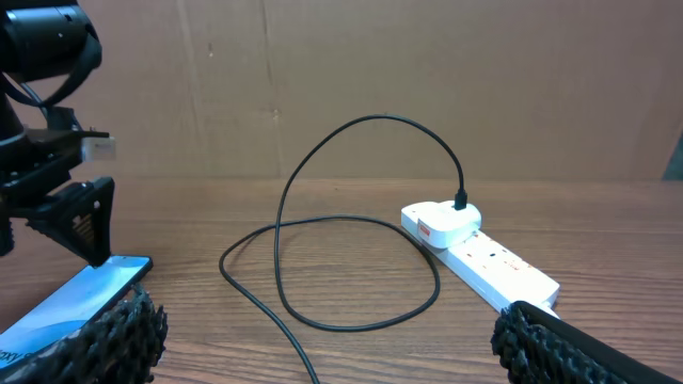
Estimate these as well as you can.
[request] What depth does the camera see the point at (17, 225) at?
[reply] roughly 52.1 cm
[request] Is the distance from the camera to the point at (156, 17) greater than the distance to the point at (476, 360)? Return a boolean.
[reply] true
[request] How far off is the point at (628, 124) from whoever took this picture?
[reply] roughly 54.9 cm
